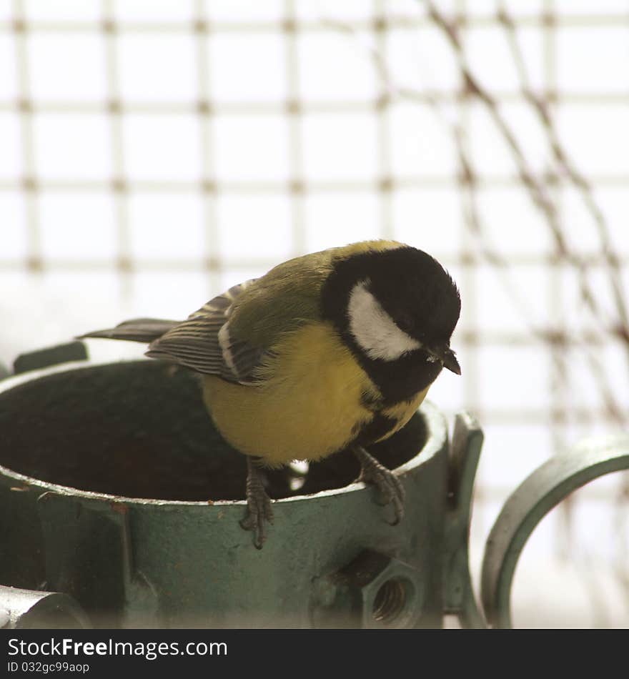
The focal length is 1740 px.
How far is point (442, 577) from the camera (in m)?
0.447
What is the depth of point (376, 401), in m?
0.481
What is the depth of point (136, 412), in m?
0.512
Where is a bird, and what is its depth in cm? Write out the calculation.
Position in the image: (317, 359)
Edge pixels: (202, 397), (459, 311)
Apparent size = sqrt((459 - 202)^2 + (397 - 311)^2) = 271 px
True size ≈ 7.6 cm
Depth = focal length * true size / apparent size = 1740 * 7.6 / 271 = 48.8 cm
